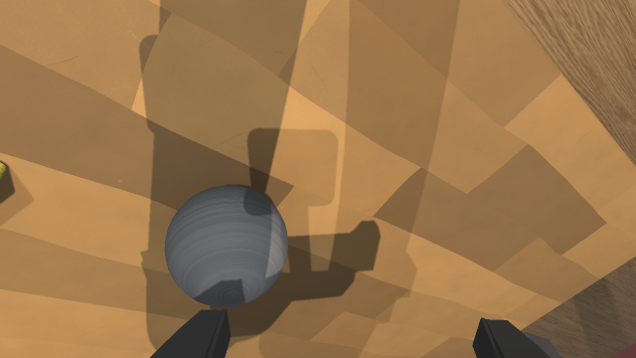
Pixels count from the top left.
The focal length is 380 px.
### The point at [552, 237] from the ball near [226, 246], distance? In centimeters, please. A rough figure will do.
approximately 32cm

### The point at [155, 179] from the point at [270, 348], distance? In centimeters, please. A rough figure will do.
approximately 23cm

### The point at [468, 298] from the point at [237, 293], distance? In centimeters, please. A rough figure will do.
approximately 30cm

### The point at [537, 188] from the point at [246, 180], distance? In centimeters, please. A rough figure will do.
approximately 23cm

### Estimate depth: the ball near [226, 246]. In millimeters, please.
approximately 180mm

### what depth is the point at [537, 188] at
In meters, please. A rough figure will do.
approximately 0.30m

